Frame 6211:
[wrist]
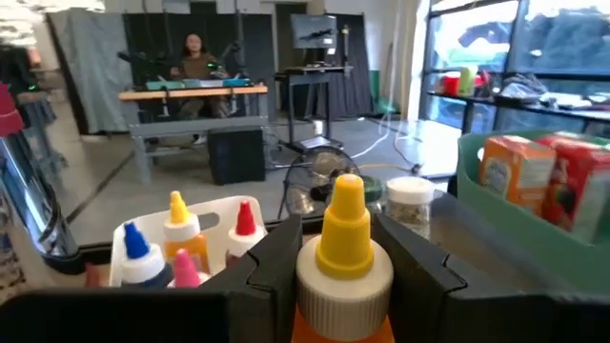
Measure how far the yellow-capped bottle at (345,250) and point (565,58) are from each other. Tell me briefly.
Straight-line distance, the yellow-capped bottle at (345,250) to point (565,58): 12.7 ft.
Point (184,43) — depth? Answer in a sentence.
Point (184,43) appears at a camera distance of 12.0 ft.
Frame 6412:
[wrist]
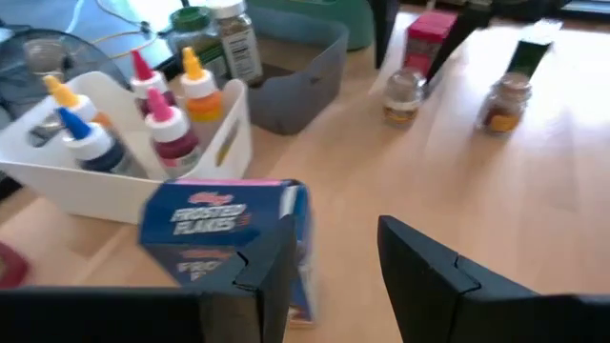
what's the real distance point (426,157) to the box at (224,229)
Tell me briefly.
Straight-line distance, point (426,157) to the box at (224,229): 0.8 ft.
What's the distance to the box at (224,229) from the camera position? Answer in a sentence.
From the viewpoint of this photo, the box at (224,229) is 0.4 ft away.
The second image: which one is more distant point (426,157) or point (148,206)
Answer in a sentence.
Between point (426,157) and point (148,206), the one lying at greater depth is point (426,157).
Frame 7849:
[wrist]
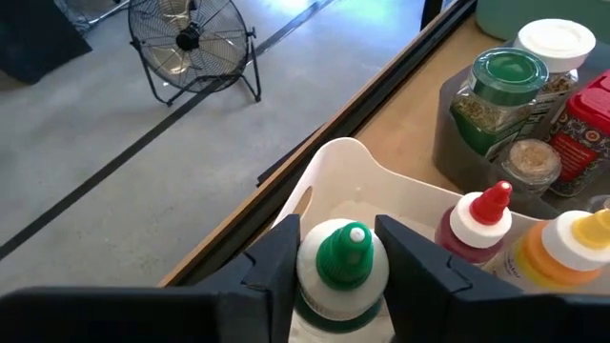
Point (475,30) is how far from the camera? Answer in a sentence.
The range from the camera to point (475,30) is 1.1 ft.
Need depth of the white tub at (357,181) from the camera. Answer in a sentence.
The picture puts the white tub at (357,181) at a depth of 0.7 ft.
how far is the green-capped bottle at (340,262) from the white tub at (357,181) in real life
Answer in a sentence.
The vector from the white tub at (357,181) to the green-capped bottle at (340,262) has a length of 0.4 ft.
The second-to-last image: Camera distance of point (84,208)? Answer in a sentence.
Along the camera's viewing axis, point (84,208) is 0.9 ft out.
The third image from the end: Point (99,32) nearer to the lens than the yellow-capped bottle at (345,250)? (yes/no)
No
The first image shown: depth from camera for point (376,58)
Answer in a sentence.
The scene depth at point (376,58) is 16.5 ft.
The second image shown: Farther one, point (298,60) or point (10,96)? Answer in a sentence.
Seen from the camera, of point (298,60) and point (10,96) the further one is point (10,96).
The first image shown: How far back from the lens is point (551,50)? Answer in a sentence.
The range from the camera to point (551,50) is 9.8 ft.
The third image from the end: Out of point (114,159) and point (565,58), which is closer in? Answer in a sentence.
Of point (114,159) and point (565,58), nearest the camera position is point (565,58).
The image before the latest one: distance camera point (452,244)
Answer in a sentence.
The z-distance from the camera to point (452,244) is 0.9 ft.
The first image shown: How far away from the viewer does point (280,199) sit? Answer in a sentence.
The z-distance from the camera to point (280,199) is 8.1 ft.
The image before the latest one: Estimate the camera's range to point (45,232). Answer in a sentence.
Relative to the camera, point (45,232) sits at a depth of 1.0 ft.
